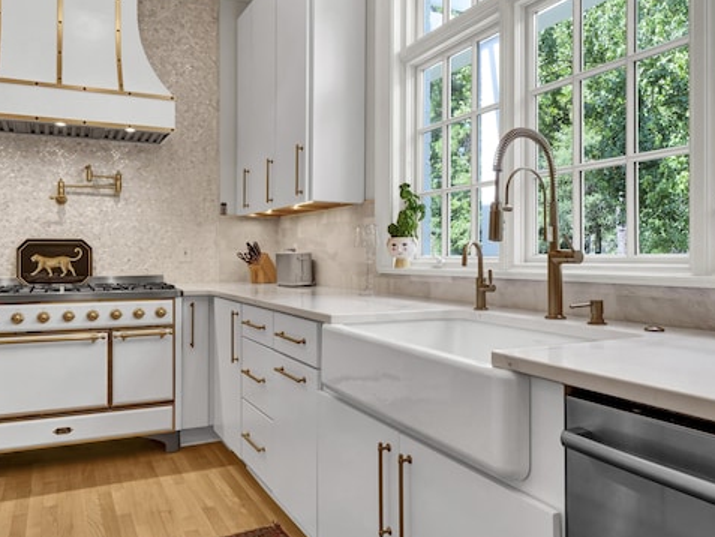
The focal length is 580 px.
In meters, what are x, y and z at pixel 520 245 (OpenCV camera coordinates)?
(0.61, -0.09, 2.20)

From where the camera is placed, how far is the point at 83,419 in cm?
295

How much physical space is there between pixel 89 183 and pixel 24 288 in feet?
2.79

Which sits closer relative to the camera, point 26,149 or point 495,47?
point 495,47

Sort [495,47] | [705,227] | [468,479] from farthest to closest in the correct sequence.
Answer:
[495,47], [705,227], [468,479]

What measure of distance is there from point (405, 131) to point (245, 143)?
1.39 metres

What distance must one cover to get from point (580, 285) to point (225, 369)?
1.93 meters

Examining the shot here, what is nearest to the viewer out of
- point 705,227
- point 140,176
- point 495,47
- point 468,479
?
point 468,479

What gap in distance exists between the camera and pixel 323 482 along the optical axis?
6.33ft

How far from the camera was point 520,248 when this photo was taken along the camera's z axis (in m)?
2.20

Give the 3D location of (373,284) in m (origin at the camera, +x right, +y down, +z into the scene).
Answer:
(0.08, 0.08, 2.96)

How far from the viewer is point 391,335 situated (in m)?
1.95

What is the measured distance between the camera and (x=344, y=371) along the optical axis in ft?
5.72

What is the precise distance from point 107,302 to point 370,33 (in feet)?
6.47

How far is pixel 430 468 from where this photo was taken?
134 cm

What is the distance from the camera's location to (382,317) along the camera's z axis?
1.94 meters

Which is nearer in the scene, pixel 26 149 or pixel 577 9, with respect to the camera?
pixel 577 9

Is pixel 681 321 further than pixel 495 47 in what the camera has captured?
No

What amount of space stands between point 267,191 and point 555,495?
2.70 m

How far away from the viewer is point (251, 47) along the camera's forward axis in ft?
12.0

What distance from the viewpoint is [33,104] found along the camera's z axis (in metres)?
2.96

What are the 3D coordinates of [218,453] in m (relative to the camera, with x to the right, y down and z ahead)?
(-0.77, 1.02, 3.18)

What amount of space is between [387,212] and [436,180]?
283mm
